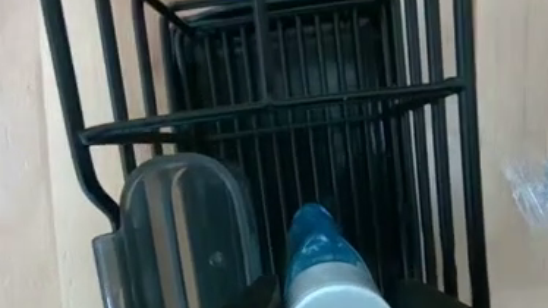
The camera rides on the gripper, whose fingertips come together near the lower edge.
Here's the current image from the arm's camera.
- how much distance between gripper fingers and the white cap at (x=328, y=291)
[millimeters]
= 19
